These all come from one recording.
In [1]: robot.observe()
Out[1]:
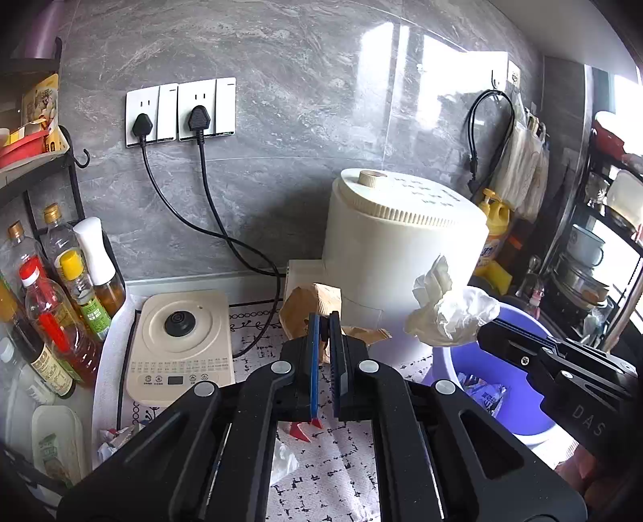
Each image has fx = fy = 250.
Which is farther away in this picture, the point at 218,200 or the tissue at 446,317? point at 218,200
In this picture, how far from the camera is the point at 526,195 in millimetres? 489
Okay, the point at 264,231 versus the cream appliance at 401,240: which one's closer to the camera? cream appliance at 401,240
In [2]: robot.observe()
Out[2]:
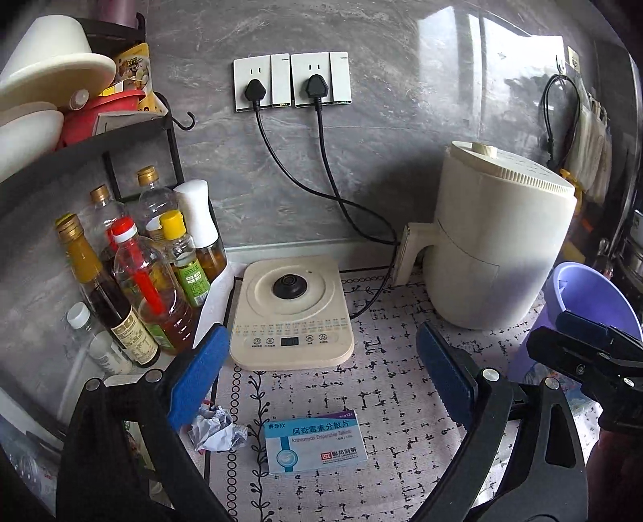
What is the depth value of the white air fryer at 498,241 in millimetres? 242
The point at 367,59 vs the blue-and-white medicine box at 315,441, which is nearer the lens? blue-and-white medicine box at 315,441
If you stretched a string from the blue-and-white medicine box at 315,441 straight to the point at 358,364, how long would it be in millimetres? 127
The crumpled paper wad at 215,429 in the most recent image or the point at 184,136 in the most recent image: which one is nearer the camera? crumpled paper wad at 215,429 in the most recent image
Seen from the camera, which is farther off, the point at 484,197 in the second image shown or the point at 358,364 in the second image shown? point at 358,364 in the second image shown
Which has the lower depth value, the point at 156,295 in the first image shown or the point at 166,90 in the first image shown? point at 166,90 in the first image shown
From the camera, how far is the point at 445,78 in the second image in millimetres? 303
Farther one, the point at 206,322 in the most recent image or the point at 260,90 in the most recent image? point at 206,322 in the most recent image
